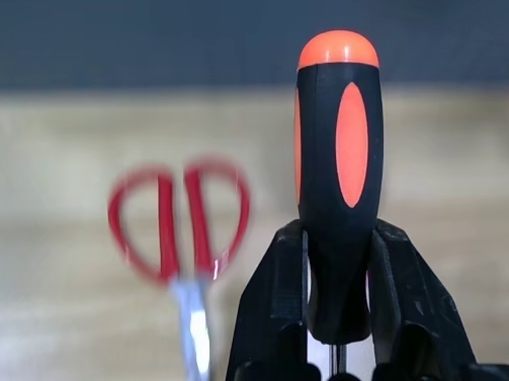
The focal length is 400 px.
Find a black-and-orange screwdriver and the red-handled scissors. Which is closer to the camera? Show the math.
Black-and-orange screwdriver: pixel (338, 100), depth ≈ 10.8 cm
Red-handled scissors: pixel (190, 291), depth ≈ 25.4 cm
Compare the depths: 10.8 < 25.4
Closer: black-and-orange screwdriver
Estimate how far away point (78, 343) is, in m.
0.233
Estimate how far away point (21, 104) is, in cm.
29.6
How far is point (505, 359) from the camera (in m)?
0.263
